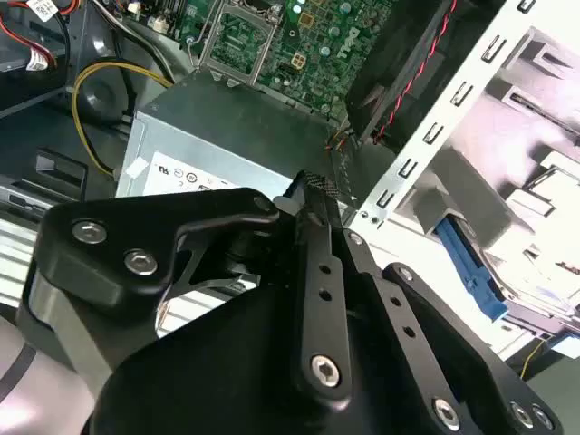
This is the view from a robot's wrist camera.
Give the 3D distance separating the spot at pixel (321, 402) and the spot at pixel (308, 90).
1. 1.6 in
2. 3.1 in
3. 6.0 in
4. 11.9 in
4.

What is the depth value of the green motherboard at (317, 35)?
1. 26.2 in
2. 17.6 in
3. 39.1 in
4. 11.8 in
4.

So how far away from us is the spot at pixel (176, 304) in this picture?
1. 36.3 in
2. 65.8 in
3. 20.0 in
3.

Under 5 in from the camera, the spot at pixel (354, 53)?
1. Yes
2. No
2.

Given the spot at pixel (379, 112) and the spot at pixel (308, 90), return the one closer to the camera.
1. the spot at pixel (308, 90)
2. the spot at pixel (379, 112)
2.

